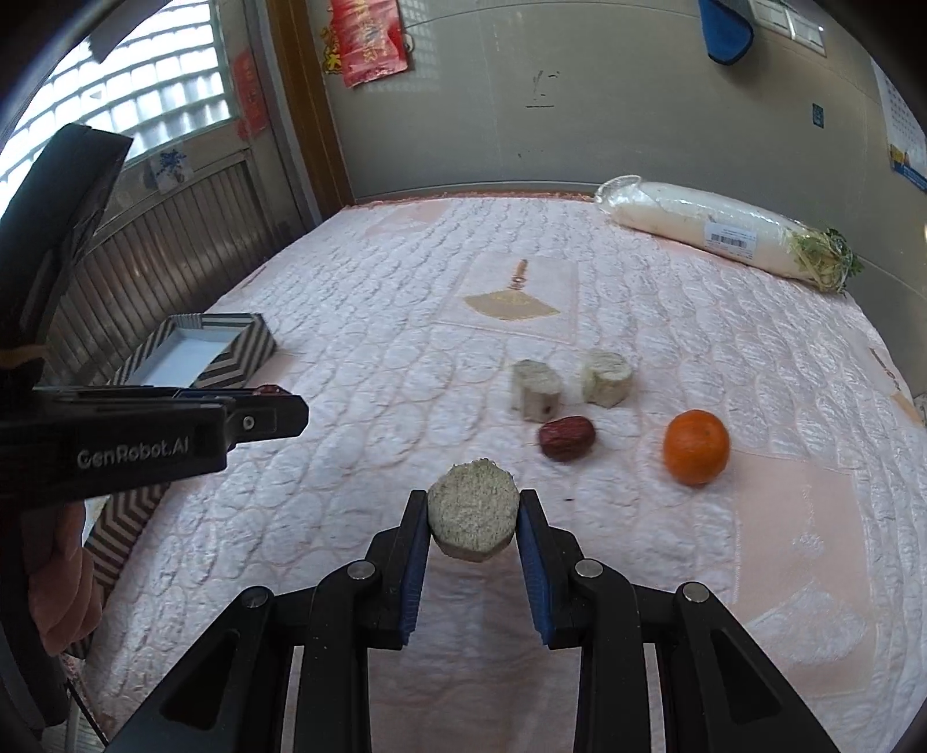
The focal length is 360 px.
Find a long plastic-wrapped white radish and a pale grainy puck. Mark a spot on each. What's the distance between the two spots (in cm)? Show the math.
Long plastic-wrapped white radish: at (722, 226), depth ≈ 25.8 cm
Pale grainy puck: at (474, 500), depth ≈ 11.0 cm
Offset across the image ≈ 33.9 cm
Depth offset = 25.8 − 11.0 = 14.8 cm
Distance = √(offset across the image² + depth offset²) = √(33.9² + 14.8²) = 37.0 cm
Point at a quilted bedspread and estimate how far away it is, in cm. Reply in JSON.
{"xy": [384, 309], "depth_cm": 28.5}
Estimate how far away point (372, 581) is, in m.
0.073
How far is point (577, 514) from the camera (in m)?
0.146
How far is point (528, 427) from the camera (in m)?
0.182
